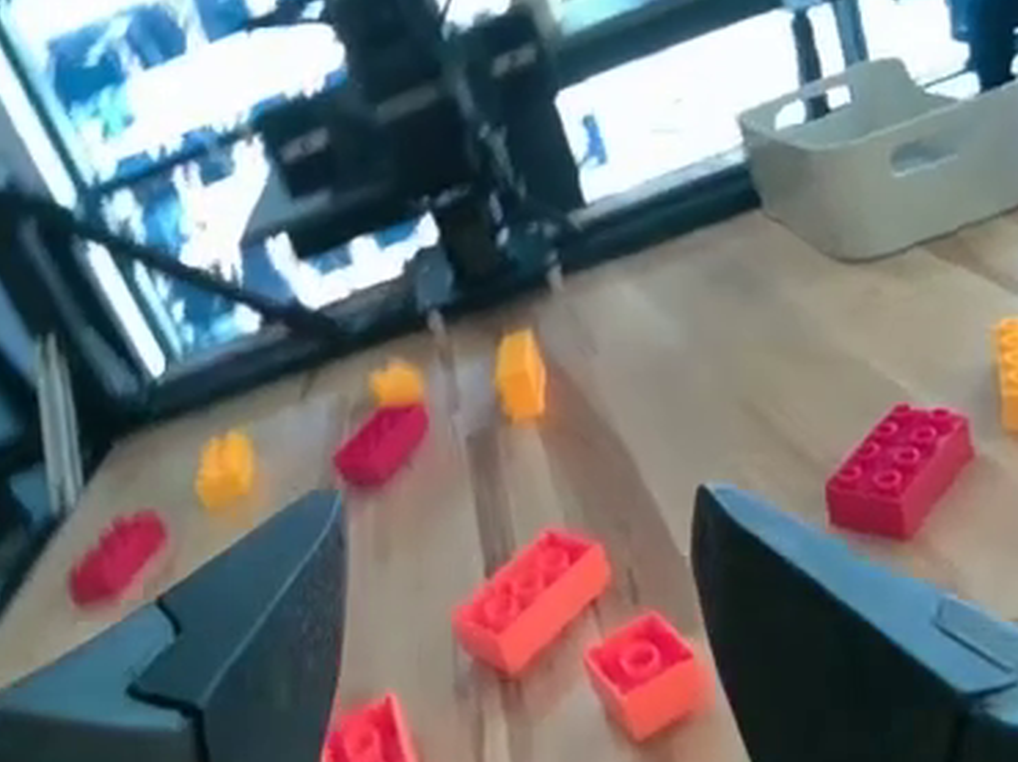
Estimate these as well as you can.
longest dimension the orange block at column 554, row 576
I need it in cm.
6.8 cm.
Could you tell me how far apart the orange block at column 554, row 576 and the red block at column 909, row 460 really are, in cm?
14.9 cm.
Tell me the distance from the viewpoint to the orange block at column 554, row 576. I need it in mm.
371 mm.
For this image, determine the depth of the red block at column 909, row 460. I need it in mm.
352 mm.
